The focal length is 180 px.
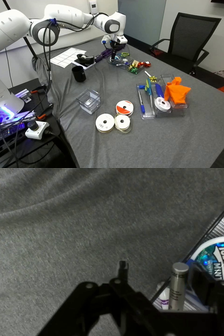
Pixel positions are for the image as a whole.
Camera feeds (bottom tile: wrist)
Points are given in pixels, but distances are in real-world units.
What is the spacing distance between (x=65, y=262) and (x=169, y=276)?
0.471 ft

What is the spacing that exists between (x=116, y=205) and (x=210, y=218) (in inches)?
4.65

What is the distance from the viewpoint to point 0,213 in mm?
259

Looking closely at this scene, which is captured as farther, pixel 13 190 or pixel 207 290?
pixel 13 190

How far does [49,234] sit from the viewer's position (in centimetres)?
25.1

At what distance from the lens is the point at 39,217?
250 millimetres

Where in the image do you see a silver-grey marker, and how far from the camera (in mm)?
[177, 288], 158 mm

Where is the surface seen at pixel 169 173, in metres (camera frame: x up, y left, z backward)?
(0.096, -0.070, -0.210)

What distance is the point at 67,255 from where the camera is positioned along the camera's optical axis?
0.251 metres

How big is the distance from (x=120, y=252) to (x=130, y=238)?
2.4cm

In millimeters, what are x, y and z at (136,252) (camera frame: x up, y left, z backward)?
(0, -32, -233)

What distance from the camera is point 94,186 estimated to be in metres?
0.229

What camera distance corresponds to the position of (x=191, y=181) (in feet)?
0.676

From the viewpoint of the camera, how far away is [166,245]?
22.3 centimetres

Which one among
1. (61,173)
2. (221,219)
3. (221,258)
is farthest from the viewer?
(61,173)

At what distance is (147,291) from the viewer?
0.237 m

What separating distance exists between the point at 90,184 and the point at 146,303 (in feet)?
0.610

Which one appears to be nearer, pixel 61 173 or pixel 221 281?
pixel 221 281

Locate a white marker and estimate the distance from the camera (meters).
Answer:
[164,298], 0.218 meters
